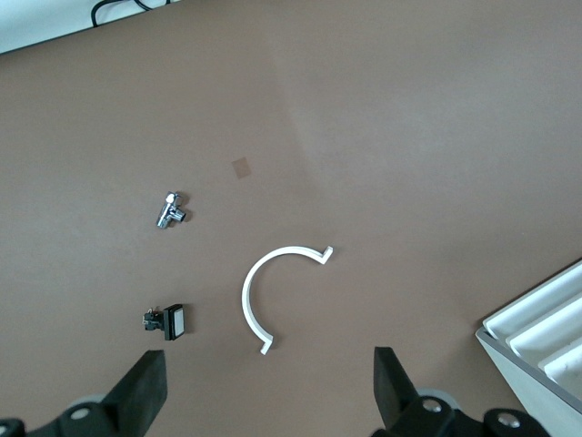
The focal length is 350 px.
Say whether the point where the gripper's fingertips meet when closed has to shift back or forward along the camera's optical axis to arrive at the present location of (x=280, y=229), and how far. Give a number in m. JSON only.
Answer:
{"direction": "forward", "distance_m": 0.400}

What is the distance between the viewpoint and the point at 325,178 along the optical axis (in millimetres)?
559

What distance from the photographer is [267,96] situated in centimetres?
55.8

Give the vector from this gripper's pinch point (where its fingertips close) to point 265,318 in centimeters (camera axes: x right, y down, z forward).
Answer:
(-3.6, 9.2, 40.5)

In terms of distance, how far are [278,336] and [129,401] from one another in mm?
469

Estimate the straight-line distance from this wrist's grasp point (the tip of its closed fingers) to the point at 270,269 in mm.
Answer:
404

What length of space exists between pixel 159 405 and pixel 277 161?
452 millimetres

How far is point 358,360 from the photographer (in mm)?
566

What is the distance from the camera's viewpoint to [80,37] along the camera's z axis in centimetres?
56.7

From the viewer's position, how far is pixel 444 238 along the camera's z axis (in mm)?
555

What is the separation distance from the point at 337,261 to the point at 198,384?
0.305 meters

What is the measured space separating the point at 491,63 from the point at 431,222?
0.867 ft

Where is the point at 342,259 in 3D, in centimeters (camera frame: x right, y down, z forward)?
(7.7, 6.0, 56.2)

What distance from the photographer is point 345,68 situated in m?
0.552

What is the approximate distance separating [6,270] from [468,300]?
75.8 cm

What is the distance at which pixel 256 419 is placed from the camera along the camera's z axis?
1.886ft

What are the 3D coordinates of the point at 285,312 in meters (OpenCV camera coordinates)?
(-0.014, 0.145, 0.568)

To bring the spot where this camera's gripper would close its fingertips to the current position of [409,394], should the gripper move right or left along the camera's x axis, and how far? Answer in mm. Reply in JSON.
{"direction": "right", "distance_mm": 48}

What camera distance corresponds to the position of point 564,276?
537 mm

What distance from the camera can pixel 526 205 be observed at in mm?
548

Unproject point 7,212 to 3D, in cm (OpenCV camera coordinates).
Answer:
(-47.5, -1.6, 58.0)

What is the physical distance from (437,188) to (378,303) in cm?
20.5
